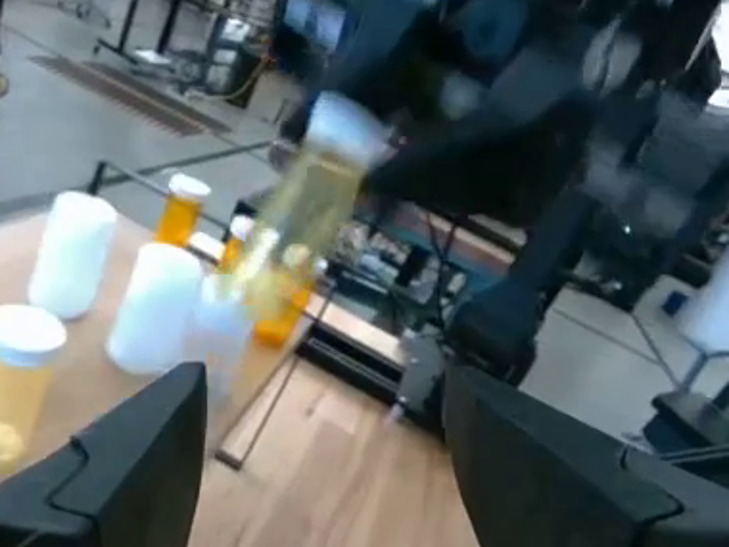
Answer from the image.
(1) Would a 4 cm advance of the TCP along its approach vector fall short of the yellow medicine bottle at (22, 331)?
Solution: yep
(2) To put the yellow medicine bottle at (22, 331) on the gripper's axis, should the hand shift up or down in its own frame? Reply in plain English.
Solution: To aim directly at the yellow medicine bottle at (22, 331), the end effector must shift, in its own frame, down.
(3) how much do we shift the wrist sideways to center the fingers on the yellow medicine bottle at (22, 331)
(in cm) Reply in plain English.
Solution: The left/right gap between the gripper fingers and the yellow medicine bottle at (22, 331) measures 9.8 cm left.
